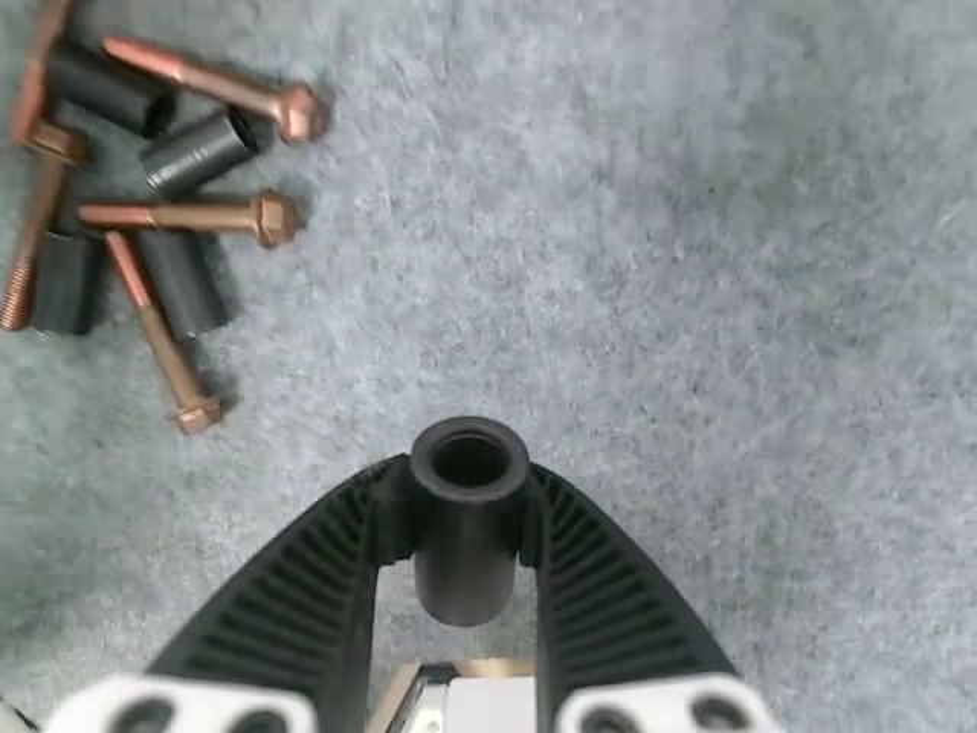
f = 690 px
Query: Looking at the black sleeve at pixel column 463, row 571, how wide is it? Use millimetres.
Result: I'd estimate 18 millimetres.
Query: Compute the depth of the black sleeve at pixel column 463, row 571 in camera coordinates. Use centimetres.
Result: 12.4 centimetres.
